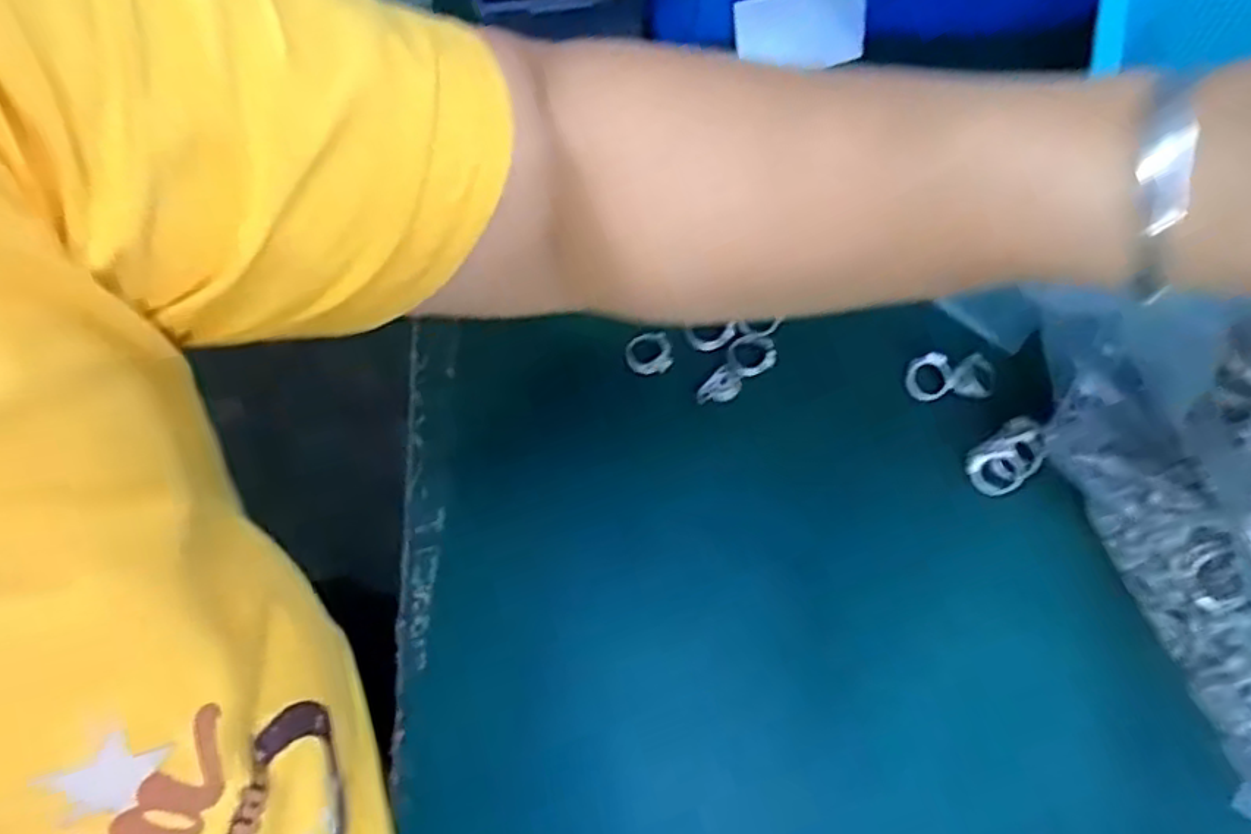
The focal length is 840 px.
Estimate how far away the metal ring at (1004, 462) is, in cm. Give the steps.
Edges: (971, 484), (1042, 428)
True span ≈ 4.2 cm
Apparent span = √((1042 − 971)² + (484 − 428)²) = 90 px
Depth = focal length × true span ÷ apparent span = 840 × 4.2 ÷ 90 = 39.2 cm
